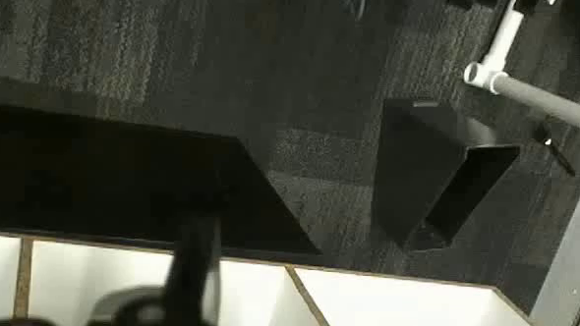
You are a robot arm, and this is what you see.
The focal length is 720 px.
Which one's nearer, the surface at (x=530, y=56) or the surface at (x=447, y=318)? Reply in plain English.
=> It looks like the surface at (x=447, y=318) is nearer.
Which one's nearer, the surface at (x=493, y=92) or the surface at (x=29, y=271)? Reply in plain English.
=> It looks like the surface at (x=29, y=271) is nearer.
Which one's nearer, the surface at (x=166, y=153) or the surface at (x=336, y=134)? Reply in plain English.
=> It looks like the surface at (x=166, y=153) is nearer.
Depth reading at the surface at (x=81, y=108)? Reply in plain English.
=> About 1.26 meters.
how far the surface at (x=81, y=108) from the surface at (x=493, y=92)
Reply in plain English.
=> I get 0.77 meters.
